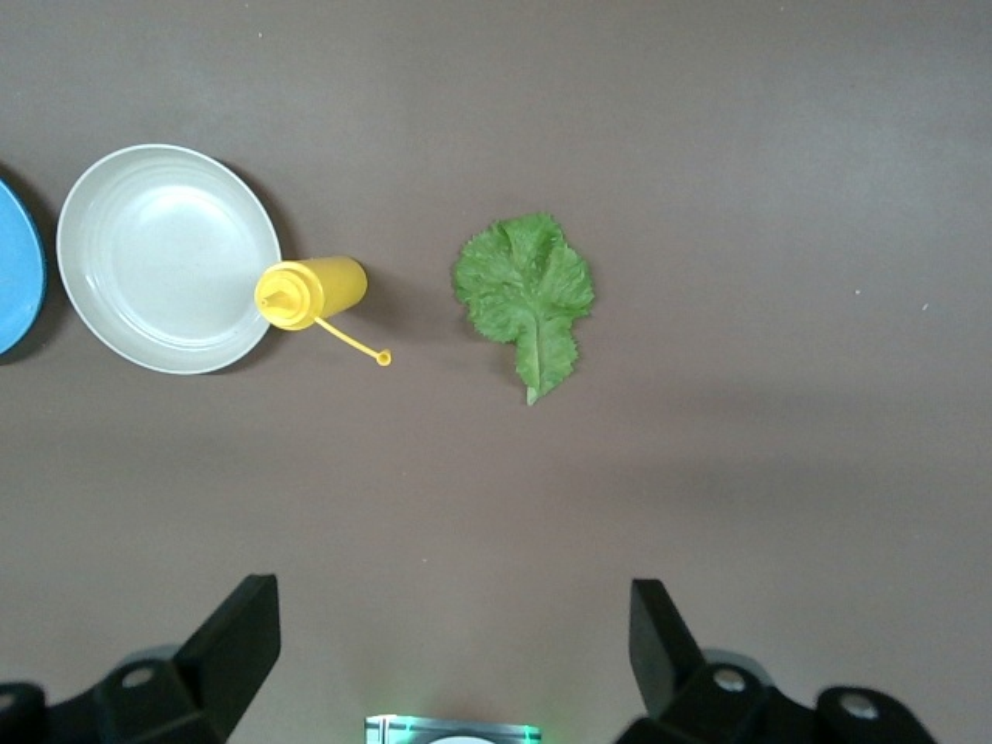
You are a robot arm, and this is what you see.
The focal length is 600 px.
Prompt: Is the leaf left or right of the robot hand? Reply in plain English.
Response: Relative to the gripper, the leaf is on the right.

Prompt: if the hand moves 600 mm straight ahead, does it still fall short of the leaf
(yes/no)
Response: No

